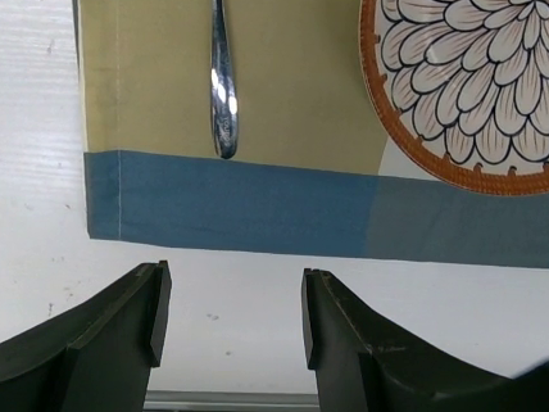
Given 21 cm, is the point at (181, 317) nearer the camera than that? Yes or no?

No

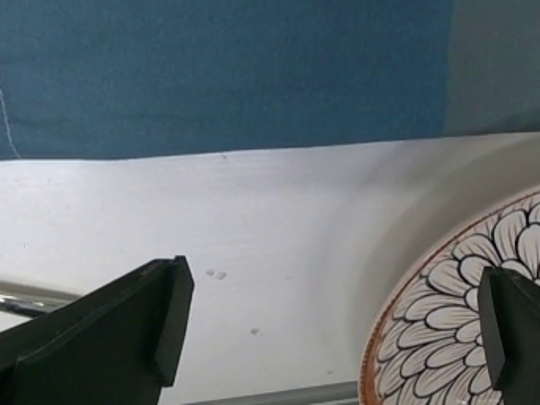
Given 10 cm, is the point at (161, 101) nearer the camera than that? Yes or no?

No

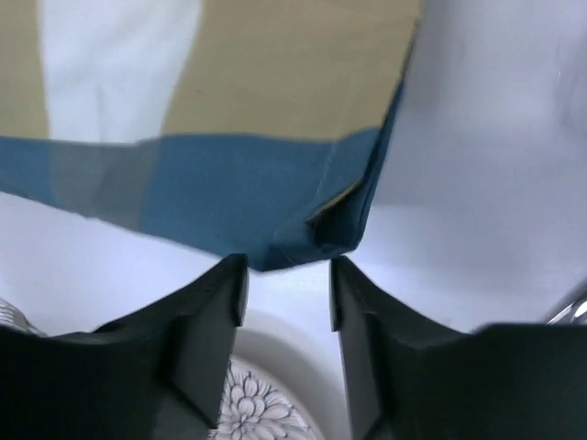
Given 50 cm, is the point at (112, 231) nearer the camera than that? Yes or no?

Yes

